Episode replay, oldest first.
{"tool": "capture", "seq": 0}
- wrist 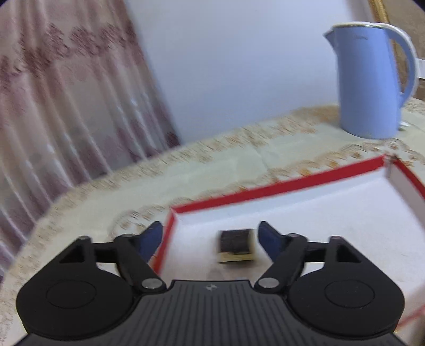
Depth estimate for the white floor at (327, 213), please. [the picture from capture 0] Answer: Approx. 0.205 meters
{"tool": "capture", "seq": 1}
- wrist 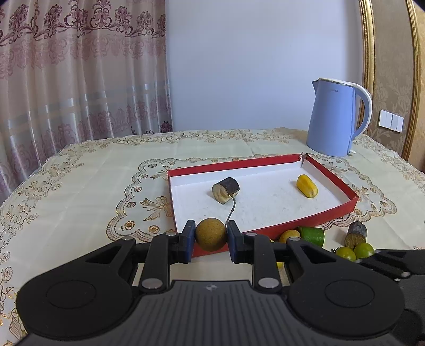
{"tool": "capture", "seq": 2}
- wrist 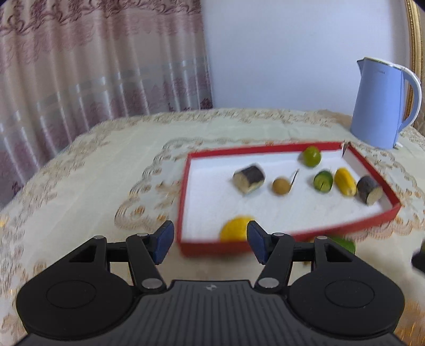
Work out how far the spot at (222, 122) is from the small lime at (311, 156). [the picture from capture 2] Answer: Approx. 0.290 meters
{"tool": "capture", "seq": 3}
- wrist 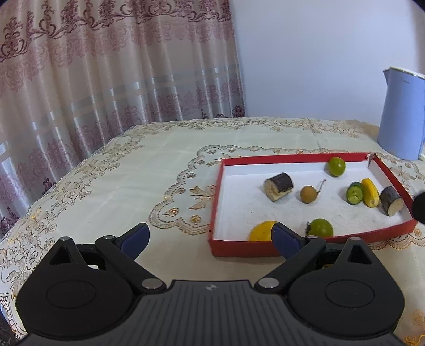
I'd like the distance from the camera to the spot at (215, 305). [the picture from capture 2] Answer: Approx. 0.051 meters
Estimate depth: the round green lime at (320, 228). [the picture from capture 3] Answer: Approx. 0.203 meters
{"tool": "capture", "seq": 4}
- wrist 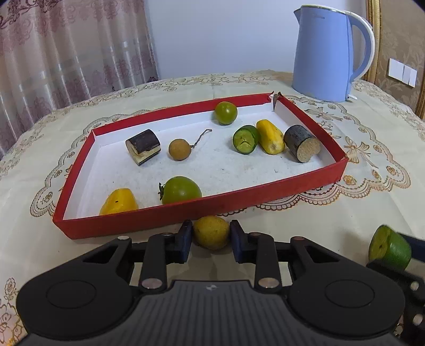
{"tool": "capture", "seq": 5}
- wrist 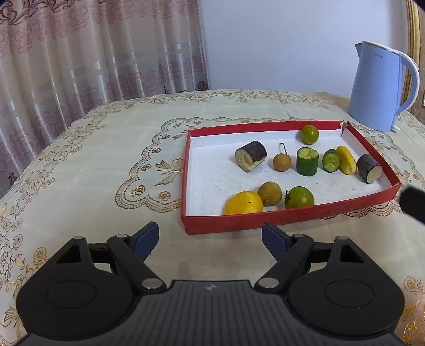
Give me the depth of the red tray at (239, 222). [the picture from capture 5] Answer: Approx. 0.202 meters
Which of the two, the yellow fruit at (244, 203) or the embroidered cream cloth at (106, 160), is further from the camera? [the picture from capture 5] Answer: The embroidered cream cloth
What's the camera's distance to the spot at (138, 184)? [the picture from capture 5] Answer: Approx. 0.294 meters
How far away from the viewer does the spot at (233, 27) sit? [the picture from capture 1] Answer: Approx. 0.986 meters
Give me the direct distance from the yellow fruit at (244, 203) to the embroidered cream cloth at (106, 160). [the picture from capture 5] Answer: Approx. 0.291 meters
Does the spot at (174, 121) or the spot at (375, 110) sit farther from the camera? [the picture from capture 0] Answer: The spot at (174, 121)
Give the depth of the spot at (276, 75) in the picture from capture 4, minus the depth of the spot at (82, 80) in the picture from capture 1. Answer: -0.231 meters
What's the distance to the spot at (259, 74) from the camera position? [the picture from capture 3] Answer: Approx. 1.184 meters
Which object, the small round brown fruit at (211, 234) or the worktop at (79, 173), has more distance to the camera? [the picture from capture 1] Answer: The worktop
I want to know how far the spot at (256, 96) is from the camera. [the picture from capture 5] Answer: Approx. 0.544 meters
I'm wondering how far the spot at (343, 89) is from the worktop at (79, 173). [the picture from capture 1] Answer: Approx. 0.772 meters
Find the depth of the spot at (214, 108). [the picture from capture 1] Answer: Approx. 1.306 meters
